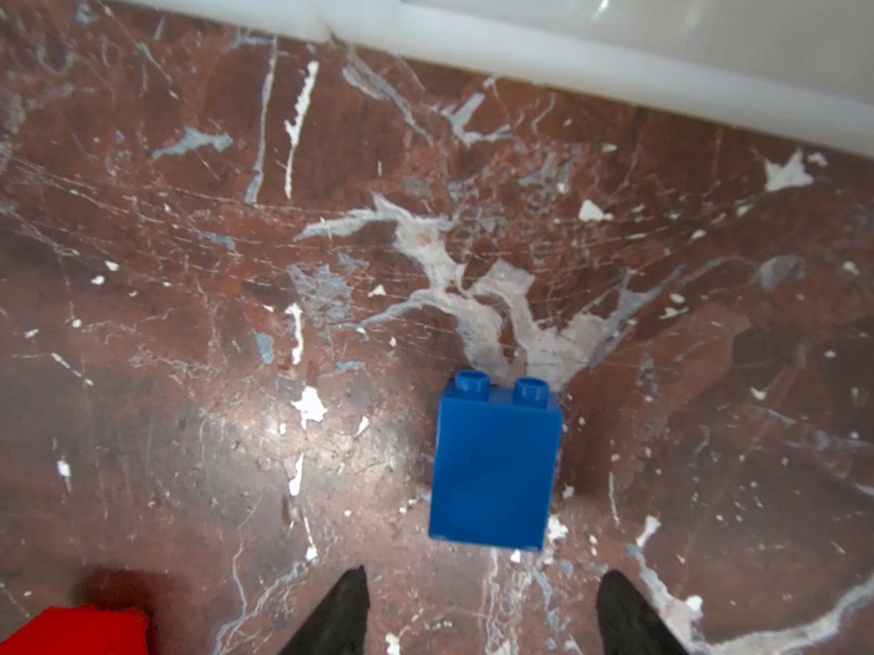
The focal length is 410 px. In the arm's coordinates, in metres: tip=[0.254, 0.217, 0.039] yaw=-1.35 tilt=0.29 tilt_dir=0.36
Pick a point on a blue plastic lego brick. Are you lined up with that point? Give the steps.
Blue plastic lego brick: at (493, 469)
Going straight down, the gripper lands at: (484, 544)
Gap right in the picture ≈ 0.002 m
Gap up in the picture ≈ 0.021 m
Picture right, in the arm's axes = (cos(yaw), sin(yaw)) = (cos(-1.35), sin(-1.35)) = (0.219, -0.976)
Picture up, in the arm's axes = (-sin(yaw), cos(yaw)) = (0.976, 0.219)
Move = gap right * picture right + gap up * picture up = 0.002 * (0.219, -0.976) + 0.021 * (0.976, 0.219) = (0.021, 0.003) m
Goal = tip + move = (0.254, 0.217) + (0.021, 0.003) = (0.275, 0.220) m
Length of the move = sqrt(0.021^2 + 0.003^2) = 0.021 m
Lined up (within 0.02 m)? 0.021 >= 0.02, so no
